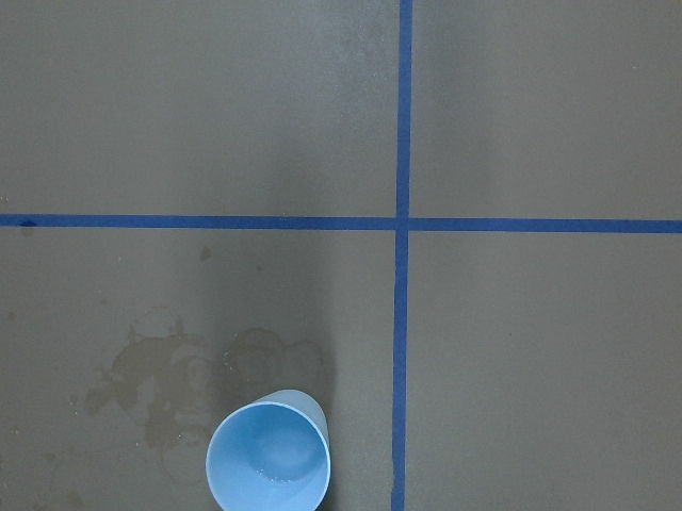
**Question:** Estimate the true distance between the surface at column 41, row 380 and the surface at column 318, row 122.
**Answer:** Around 0.306 m, point to point.

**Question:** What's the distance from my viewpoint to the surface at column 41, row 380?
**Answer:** 0.398 m from the camera.

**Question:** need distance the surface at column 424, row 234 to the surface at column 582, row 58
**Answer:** Straight line: 0.185 m.

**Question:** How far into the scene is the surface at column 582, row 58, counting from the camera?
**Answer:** It's roughly 0.382 m from the lens.

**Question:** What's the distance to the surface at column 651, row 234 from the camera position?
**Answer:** Roughly 0.375 m.

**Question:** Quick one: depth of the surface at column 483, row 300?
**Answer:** Around 0.380 m.

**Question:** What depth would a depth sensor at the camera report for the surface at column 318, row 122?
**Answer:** Around 0.392 m.

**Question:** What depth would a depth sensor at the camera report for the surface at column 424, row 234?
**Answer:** The depth is 0.384 m.

